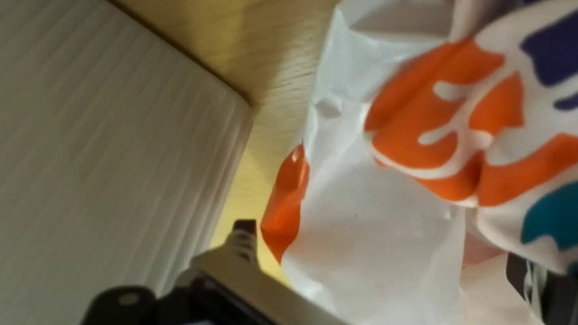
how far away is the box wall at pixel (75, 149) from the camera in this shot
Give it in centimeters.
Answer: Approx. 16.3 centimeters
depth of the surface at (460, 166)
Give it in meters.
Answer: Approx. 0.105 meters
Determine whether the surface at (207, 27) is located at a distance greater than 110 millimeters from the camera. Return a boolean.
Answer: True
